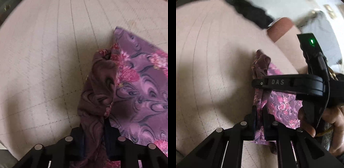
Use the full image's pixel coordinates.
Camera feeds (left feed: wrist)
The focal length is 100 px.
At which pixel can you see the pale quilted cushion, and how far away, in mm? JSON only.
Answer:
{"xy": [38, 62], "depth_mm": 182}

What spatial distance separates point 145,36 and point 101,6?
125 millimetres

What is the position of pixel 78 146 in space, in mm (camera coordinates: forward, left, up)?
(73, 6, -52)

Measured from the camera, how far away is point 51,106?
15.6 cm

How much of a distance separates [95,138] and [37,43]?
214 mm

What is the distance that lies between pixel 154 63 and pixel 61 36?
174mm

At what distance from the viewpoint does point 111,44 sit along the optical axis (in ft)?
0.51

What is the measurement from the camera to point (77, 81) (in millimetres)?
154

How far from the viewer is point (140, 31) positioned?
0.15 meters

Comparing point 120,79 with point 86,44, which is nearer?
point 120,79

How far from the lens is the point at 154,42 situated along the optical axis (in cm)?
14.3

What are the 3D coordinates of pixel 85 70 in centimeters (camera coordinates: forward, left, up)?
(15.5, -0.2, 2.2)

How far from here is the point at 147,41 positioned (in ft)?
0.47

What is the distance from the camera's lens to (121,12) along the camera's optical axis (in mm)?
170

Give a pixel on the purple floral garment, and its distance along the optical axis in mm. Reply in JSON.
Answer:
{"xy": [161, 85], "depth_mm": 116}

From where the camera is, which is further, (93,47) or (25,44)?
(25,44)

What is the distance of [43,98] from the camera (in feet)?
0.53

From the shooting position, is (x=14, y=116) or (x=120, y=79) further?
(x=14, y=116)

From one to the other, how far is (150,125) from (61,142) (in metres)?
0.12
